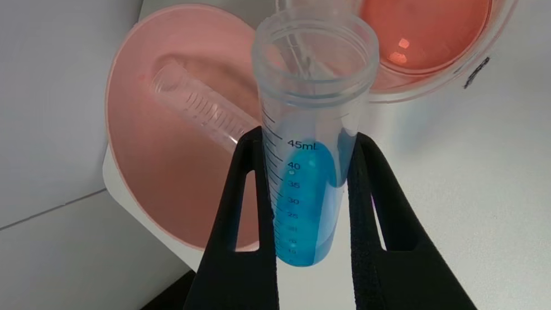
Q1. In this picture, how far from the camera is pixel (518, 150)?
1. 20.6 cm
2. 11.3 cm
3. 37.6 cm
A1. 1.

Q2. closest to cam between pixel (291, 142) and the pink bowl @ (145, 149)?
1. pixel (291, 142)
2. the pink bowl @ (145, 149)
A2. 1.

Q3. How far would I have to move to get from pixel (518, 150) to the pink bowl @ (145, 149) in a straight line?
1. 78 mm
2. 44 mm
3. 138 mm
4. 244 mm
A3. 4.

